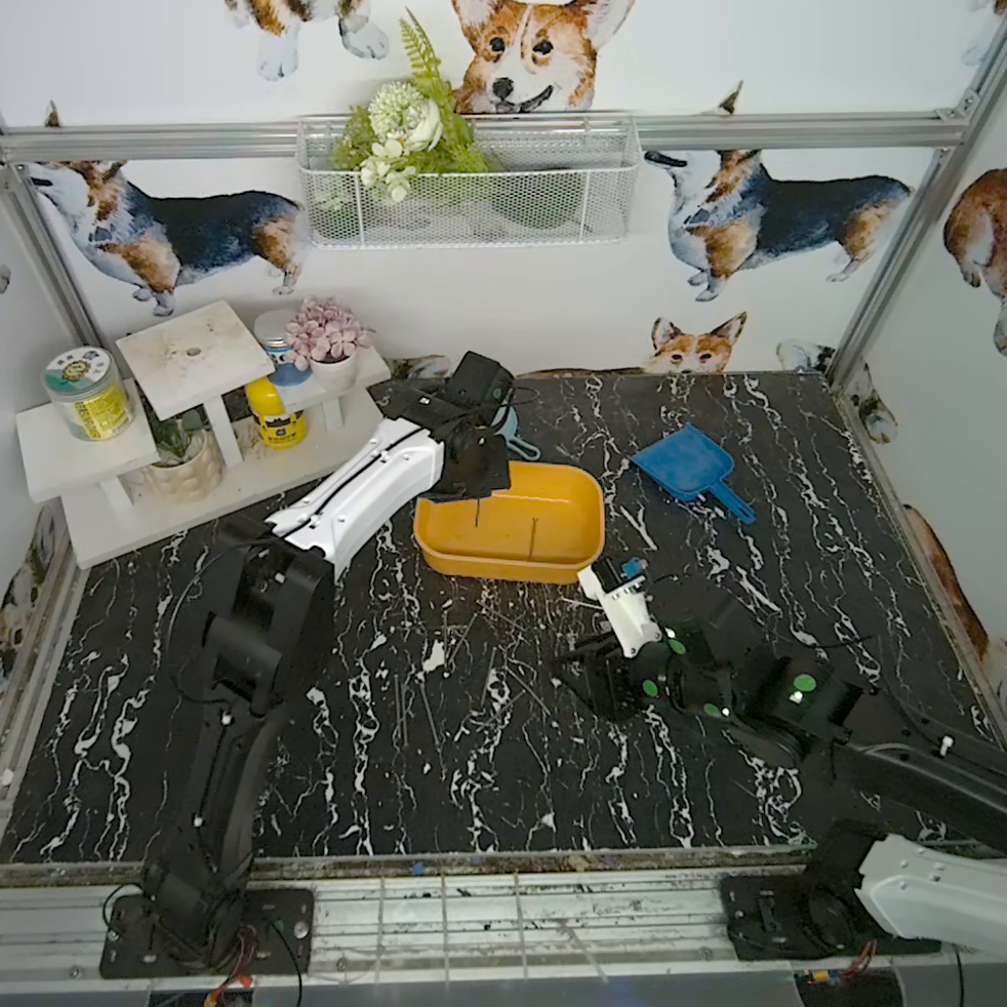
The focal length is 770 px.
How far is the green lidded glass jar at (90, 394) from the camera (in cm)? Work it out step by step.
True size ≈ 12.5 cm
Edge pixels: (64, 347), (115, 440)
Size in the image = √((115 − 64)² + (440 − 347)²) = 106 px
Depth = focal length × true size / size in the image = 770 × 12.5 / 106 = 90.8 cm
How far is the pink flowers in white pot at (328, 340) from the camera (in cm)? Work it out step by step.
True size ≈ 9.4 cm
Edge pixels: (306, 371), (350, 309)
Size in the image = √((350 − 306)² + (371 − 309)²) = 76 px
Depth = focal length × true size / size in the image = 770 × 9.4 / 76 = 95.2 cm
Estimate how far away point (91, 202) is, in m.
1.017
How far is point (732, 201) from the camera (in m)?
1.051
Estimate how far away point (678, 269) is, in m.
1.125
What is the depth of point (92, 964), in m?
0.737
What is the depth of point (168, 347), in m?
0.967
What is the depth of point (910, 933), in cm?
62.0
